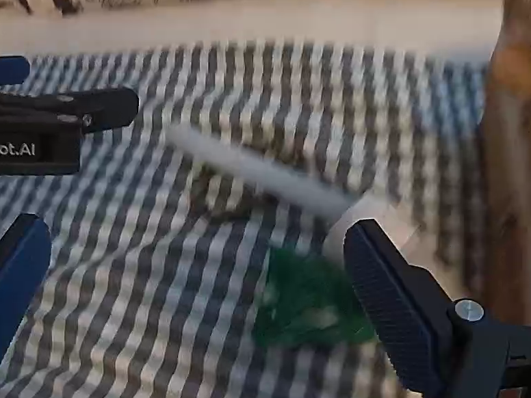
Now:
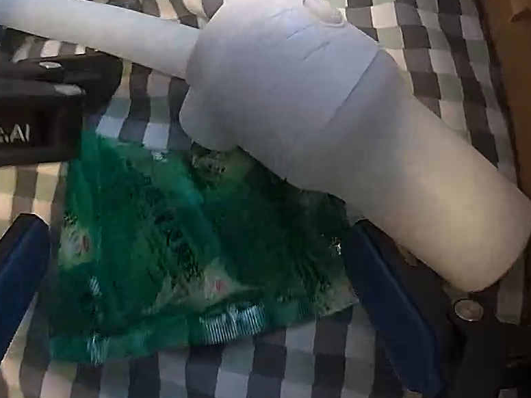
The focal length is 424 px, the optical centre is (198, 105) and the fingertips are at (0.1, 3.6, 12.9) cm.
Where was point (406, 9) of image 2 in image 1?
[443, 193]
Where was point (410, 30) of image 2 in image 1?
[443, 205]
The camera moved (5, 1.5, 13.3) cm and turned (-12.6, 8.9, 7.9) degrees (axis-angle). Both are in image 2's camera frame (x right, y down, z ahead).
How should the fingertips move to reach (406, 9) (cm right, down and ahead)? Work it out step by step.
Same point in image 1: (443, 193)
Lens distortion: too large to triangulate
Depth by eye ≈ 13.5 cm
Right of the camera ≈ 7.4 cm
Down from the camera ≈ -3.4 cm
From the fingertips = (right, down, depth) - fingertips = (7.4, -3.4, 13.5) - (0.1, 3.6, 12.9) = (7.3, -7.0, 0.6) cm
Is that point where the fingertips would close? no
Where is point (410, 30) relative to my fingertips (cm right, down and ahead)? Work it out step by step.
Same point in image 1: (443, 205)
Lens distortion: too large to triangulate
Depth by eye ≈ 13.1 cm
Right of the camera ≈ 7.3 cm
Down from the camera ≈ -2.6 cm
From the fingertips = (right, down, depth) - fingertips = (7.3, -2.6, 13.1) - (0.1, 3.6, 12.9) = (7.2, -6.2, 0.2) cm
Is that point where the fingertips would close? no
